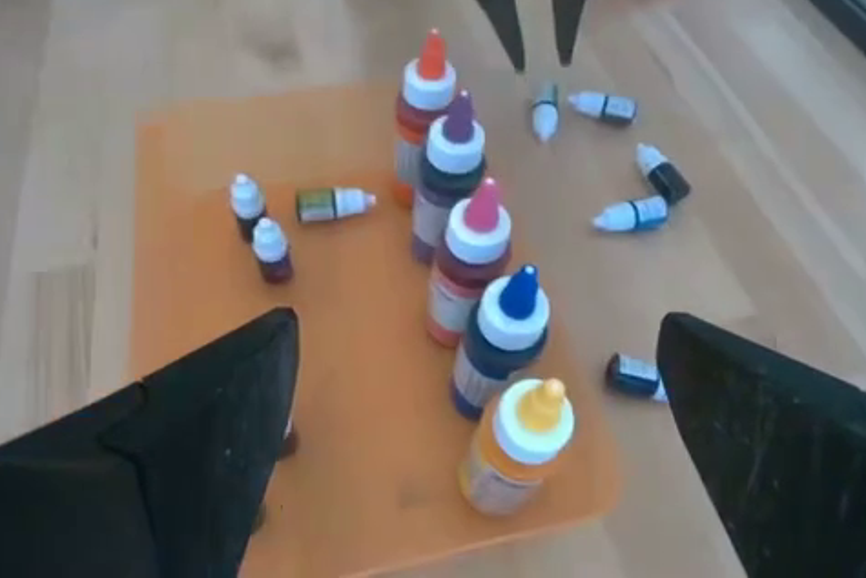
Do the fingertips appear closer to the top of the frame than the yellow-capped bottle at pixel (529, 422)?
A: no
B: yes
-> B: yes
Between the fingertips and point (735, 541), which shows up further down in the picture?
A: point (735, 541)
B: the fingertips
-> A: point (735, 541)
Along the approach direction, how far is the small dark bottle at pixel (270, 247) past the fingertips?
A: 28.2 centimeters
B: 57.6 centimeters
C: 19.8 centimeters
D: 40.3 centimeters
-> C: 19.8 centimeters
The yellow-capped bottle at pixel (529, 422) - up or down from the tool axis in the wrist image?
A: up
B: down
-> B: down
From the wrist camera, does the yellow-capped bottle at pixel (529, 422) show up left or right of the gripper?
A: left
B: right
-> B: right
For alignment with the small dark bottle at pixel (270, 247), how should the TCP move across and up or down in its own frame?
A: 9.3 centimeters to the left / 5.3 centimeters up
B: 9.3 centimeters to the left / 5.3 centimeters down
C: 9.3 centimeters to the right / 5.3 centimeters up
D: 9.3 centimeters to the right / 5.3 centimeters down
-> B: 9.3 centimeters to the left / 5.3 centimeters down
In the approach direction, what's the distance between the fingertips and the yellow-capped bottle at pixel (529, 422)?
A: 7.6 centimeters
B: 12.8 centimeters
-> A: 7.6 centimeters
